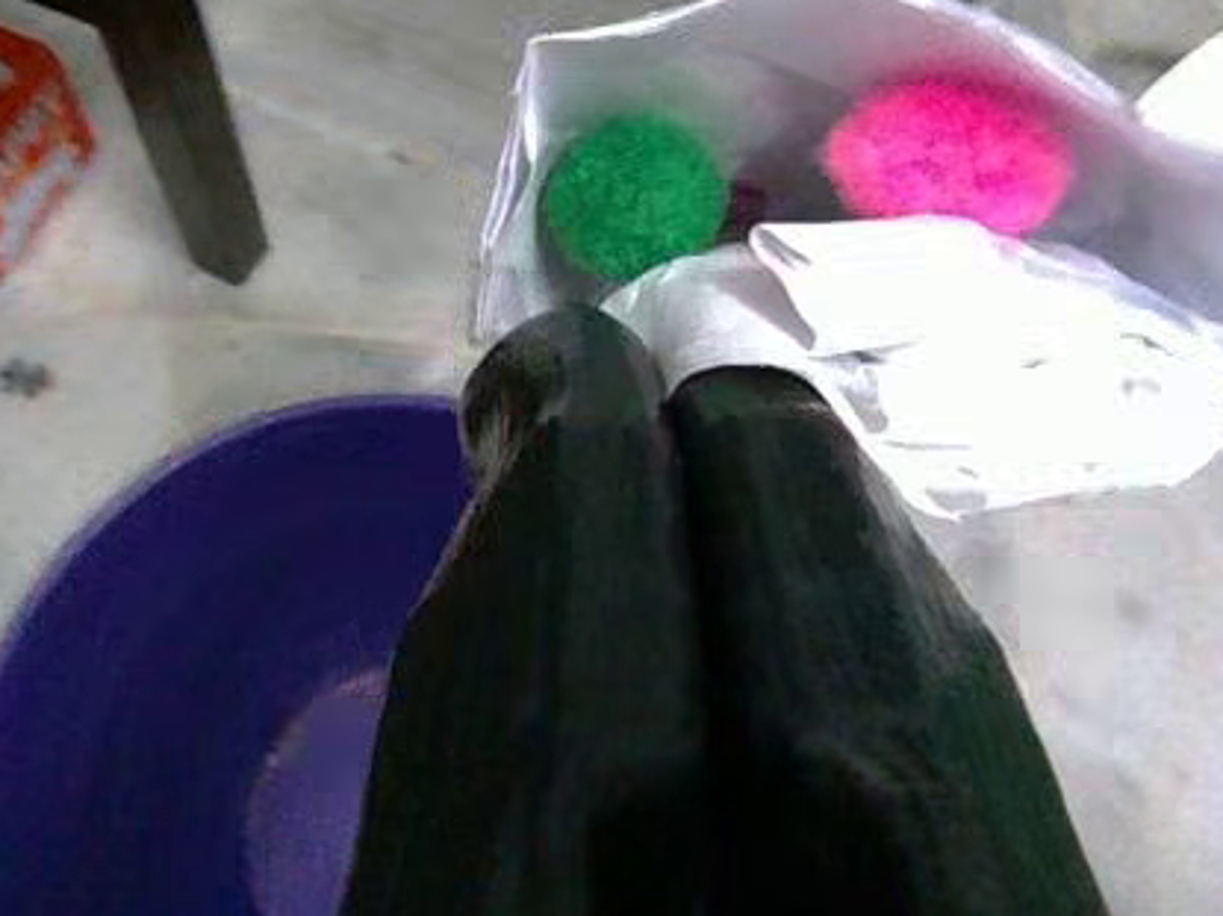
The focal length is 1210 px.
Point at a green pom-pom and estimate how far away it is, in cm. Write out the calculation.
Position in the image: (632, 195)
Edges: (536, 237), (711, 159)
Span in pixels = √((711 − 536)² + (237 − 159)²) = 192 px
True span ≈ 2.1 cm
Distance from the camera = focal length × true span / span in pixels = 1210 × 2.1 / 192 = 13.2 cm
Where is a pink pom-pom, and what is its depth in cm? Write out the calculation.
Position in the image: (944, 154)
Edges: (830, 135), (1072, 168)
Span in pixels = √((1072 − 830)² + (168 − 135)²) = 244 px
True span ≈ 2.5 cm
Distance from the camera = focal length × true span / span in pixels = 1210 × 2.5 / 244 = 12.4 cm
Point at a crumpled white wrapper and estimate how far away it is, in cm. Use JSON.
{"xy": [994, 366], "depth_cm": 11.5}
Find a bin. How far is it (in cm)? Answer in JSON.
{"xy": [107, 793], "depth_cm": 46.9}
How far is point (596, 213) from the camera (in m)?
0.127
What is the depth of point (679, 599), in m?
0.063
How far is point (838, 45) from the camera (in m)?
0.124
